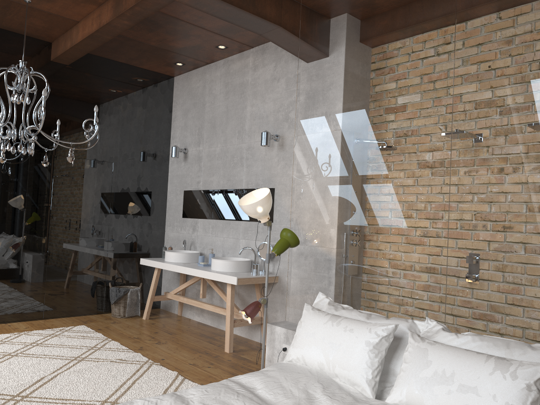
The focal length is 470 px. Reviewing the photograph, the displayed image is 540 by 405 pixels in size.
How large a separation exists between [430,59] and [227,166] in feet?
10.2

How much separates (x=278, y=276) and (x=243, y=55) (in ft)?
8.83

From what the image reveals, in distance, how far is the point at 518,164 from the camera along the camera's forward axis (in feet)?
8.73

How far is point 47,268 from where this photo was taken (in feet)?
18.6

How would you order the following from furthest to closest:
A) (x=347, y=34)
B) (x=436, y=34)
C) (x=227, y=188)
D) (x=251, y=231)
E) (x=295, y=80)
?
(x=227, y=188), (x=251, y=231), (x=295, y=80), (x=347, y=34), (x=436, y=34)

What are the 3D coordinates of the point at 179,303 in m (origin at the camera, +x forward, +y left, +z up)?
(6.27, 1.21, -1.35)

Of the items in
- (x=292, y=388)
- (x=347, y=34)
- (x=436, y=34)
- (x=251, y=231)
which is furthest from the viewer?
(x=251, y=231)

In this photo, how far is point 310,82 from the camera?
3.92 meters

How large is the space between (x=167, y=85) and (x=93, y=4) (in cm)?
221

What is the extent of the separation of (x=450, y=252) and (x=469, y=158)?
1.94 feet

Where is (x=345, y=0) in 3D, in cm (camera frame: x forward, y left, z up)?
(369, -60, 159)

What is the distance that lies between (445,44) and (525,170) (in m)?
0.99

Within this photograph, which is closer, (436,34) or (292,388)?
(292,388)

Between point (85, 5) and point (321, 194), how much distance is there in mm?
3054

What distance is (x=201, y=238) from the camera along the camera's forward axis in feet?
19.9

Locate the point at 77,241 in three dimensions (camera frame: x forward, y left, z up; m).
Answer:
(5.92, 2.43, -0.49)

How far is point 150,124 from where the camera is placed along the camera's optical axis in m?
6.58

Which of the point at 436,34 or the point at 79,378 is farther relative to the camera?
the point at 79,378

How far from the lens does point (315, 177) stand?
381 cm

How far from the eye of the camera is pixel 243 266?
16.4ft

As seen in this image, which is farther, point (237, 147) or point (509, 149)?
point (237, 147)

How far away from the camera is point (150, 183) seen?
659 cm

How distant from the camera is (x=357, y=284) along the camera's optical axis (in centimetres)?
343
